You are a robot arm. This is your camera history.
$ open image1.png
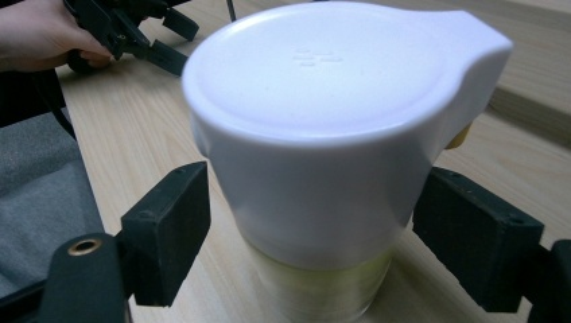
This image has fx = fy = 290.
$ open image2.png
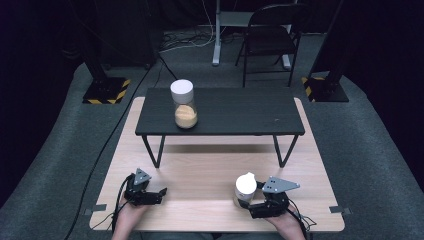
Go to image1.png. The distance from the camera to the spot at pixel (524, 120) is 0.206 m.
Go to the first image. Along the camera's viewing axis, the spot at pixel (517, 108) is 0.211 m out.
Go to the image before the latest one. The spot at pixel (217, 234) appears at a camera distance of 0.169 m.
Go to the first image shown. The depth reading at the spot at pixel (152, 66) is 0.312 m.
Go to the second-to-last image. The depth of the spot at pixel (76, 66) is 0.308 m.
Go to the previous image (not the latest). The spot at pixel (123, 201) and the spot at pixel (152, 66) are 0.183 m apart.
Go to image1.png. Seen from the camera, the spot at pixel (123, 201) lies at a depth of 0.187 m.
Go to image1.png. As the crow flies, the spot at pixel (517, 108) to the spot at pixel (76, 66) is 0.408 m.
